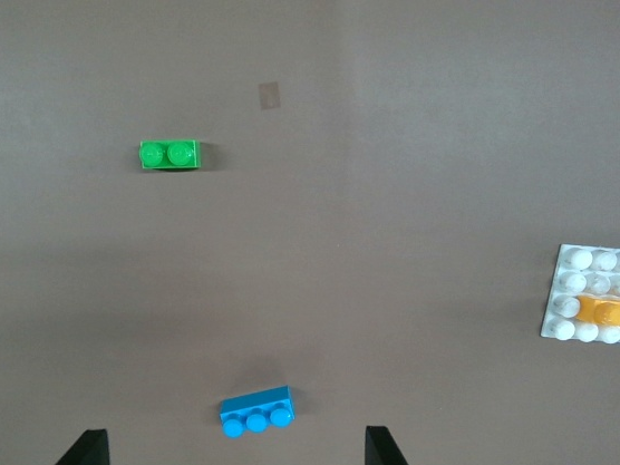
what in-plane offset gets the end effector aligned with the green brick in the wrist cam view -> You'd go 11.2 centimetres left and 16.7 centimetres up.
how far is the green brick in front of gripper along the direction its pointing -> Looks like 33.3 centimetres.
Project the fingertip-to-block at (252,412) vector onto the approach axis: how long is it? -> I'd say 38.7 centimetres.
